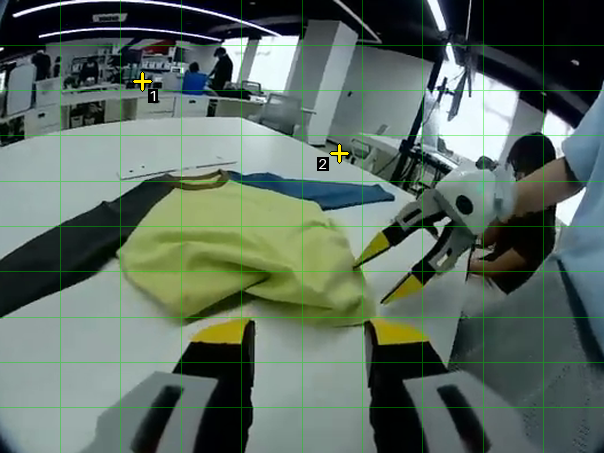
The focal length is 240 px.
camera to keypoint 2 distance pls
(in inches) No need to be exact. About 176 inches.
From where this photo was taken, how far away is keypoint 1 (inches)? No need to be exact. About 152 inches.
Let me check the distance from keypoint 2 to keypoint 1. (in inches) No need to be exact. About 188 inches.
